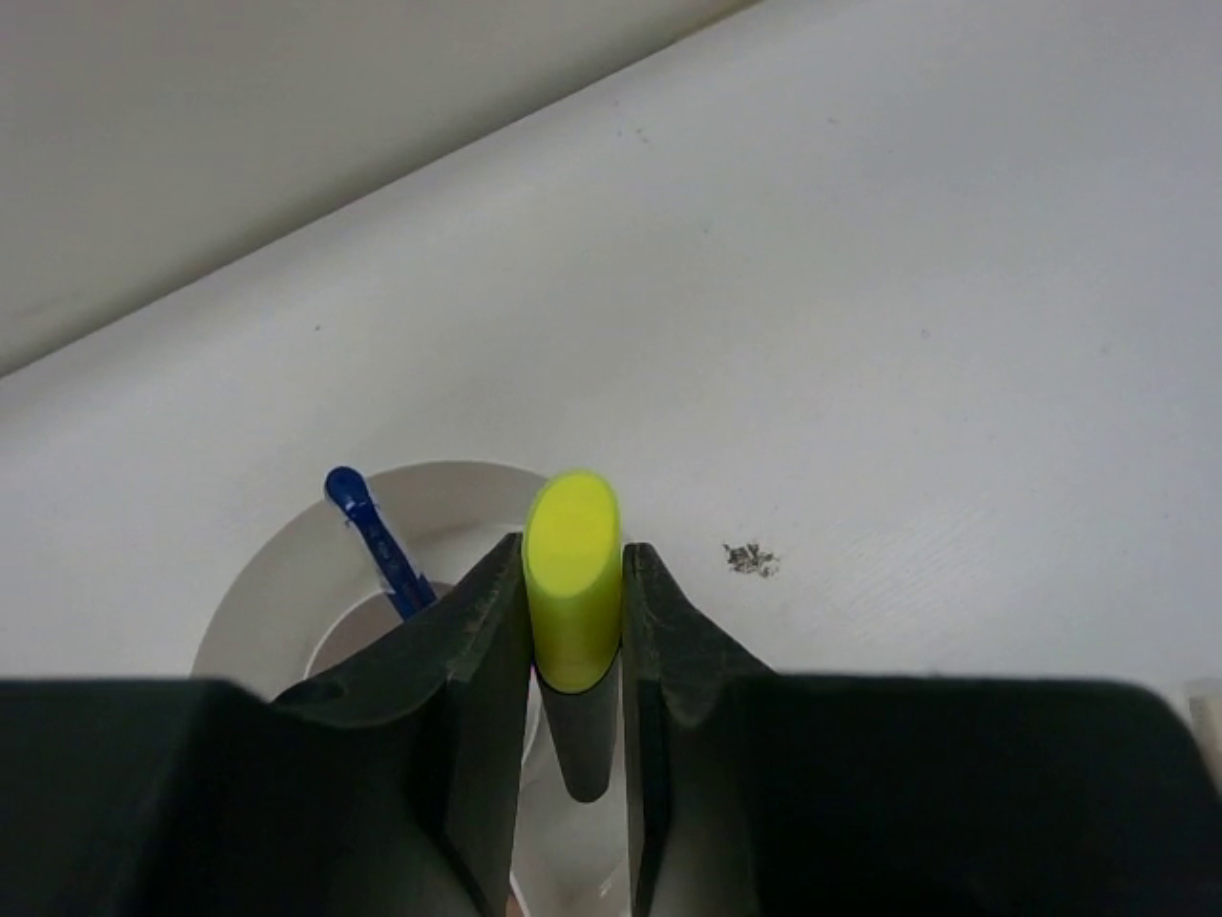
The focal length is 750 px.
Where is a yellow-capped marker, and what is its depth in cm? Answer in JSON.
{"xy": [569, 553], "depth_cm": 11.6}
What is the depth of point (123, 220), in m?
0.319
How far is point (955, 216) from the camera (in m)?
0.369
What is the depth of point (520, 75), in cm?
37.6
